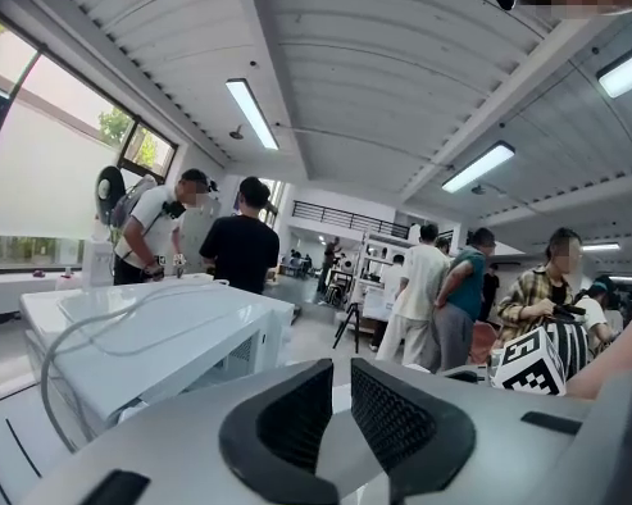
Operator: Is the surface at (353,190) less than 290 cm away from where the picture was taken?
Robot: No.
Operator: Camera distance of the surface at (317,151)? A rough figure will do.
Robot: 300 cm.
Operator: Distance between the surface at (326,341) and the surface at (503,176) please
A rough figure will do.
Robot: 359 cm.
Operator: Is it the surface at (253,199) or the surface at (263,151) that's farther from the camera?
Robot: The surface at (263,151).
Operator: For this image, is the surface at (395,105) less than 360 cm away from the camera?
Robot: Yes.
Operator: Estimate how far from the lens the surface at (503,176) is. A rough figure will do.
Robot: 190 cm.
